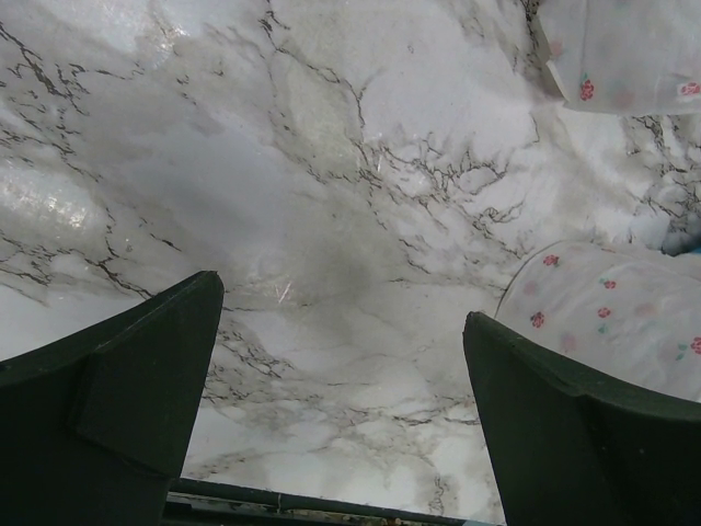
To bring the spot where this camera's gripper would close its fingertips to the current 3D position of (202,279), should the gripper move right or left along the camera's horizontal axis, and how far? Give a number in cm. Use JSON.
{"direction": "left", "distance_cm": 4.6}

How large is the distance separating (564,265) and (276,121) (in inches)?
7.14

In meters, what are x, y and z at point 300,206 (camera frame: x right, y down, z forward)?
(-0.024, -0.029, 0.199)

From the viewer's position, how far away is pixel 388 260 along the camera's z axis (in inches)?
8.93

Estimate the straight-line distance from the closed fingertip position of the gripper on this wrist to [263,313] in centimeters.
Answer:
7.1

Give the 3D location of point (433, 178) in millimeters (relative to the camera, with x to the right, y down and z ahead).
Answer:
(41, -46, 221)

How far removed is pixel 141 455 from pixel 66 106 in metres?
0.13

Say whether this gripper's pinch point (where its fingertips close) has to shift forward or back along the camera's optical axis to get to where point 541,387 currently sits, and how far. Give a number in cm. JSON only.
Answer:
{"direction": "back", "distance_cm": 5.9}

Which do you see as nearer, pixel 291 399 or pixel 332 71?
pixel 332 71

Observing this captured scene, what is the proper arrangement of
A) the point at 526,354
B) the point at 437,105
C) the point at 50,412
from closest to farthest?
the point at 50,412 → the point at 526,354 → the point at 437,105

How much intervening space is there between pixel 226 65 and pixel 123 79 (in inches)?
1.50

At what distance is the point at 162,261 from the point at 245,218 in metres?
0.04

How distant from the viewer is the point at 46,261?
0.17 meters

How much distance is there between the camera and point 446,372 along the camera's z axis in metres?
0.27

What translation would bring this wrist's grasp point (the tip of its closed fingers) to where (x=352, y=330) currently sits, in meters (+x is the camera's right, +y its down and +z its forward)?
(0.006, 0.015, 0.084)

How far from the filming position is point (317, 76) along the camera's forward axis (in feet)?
0.60

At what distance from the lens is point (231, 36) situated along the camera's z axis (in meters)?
0.17

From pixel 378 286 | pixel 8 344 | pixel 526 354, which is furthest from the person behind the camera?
pixel 378 286

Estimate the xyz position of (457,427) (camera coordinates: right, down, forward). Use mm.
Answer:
(71, 109, 293)

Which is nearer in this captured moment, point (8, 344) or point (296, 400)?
point (8, 344)

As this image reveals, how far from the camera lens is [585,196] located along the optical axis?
0.27 m

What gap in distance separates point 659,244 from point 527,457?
29.2 cm

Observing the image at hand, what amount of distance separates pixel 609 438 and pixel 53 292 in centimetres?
19.3

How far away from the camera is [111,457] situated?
0.277 ft

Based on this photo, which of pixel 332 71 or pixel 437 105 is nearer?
pixel 332 71

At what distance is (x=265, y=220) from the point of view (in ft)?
0.64

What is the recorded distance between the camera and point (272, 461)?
24.2 cm
